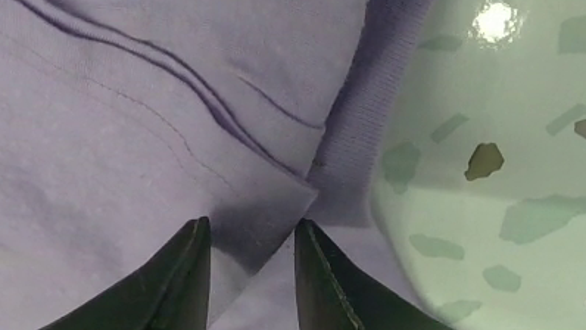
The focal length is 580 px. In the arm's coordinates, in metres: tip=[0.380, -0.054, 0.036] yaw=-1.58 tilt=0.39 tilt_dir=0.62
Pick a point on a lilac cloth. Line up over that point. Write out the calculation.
Lilac cloth: at (69, 27)
Where the gripper would land: (255, 218)
Gap right in the image ≈ -0.051 m
Gap up in the image ≈ 0.045 m
Image right, in the arm's axes = (cos(yaw), sin(yaw)) = (cos(-1.58), sin(-1.58)) = (-0.009, -1.000)
Image up, in the arm's axes = (-sin(yaw), cos(yaw)) = (1.000, -0.009)
Move = gap right · image right + gap up · image up = -0.051 · (-0.009, -1.000) + 0.045 · (1.000, -0.009) = (0.045, 0.051) m
New position = tip + move = (0.380, -0.054) + (0.045, 0.051) = (0.425, -0.003) m
Length of the move = √(0.045² + 0.051²) = 0.068 m
Lined up to begin with (within 0.02 m)? 0.068 ≥ 0.02, so no
